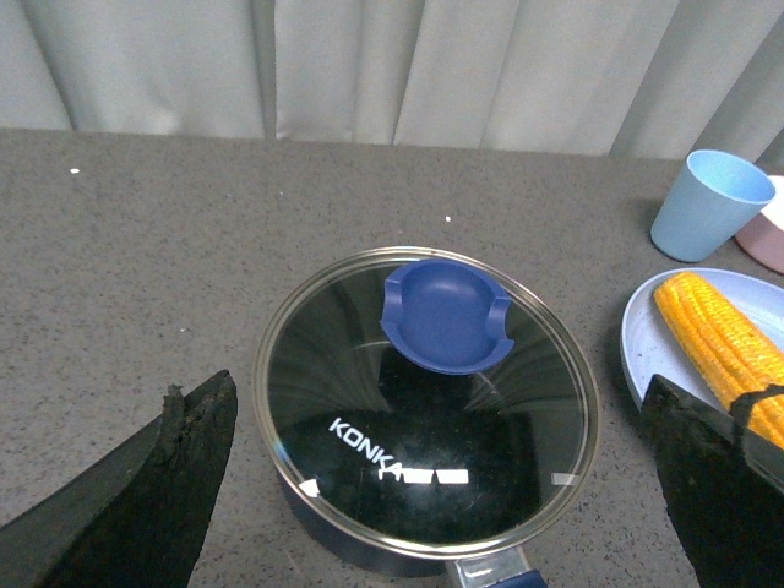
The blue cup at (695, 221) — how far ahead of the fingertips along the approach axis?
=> Approximately 13.1 in.
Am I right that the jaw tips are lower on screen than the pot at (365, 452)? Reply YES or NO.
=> NO.
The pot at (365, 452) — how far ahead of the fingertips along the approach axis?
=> Approximately 2.9 in.
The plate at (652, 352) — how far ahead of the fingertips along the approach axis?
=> Approximately 9.1 in.
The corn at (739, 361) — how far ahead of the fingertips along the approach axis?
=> Approximately 7.3 in.
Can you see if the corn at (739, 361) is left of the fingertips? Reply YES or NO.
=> NO.
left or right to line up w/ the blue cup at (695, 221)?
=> From what I can see, right.
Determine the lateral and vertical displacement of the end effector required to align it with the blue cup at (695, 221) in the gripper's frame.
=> Move 10.3 in right and 3.4 in down.
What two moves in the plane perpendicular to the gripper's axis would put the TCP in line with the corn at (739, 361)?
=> Shift 8.9 in right and 5.2 in down.
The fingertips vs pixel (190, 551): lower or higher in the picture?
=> In the picture, the fingertips appear higher than pixel (190, 551).
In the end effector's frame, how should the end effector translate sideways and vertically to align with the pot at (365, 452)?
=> It's 0.8 in left and 3.9 in down.
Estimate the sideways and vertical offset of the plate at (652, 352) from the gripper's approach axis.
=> Shift 7.7 in right and 6.2 in down.
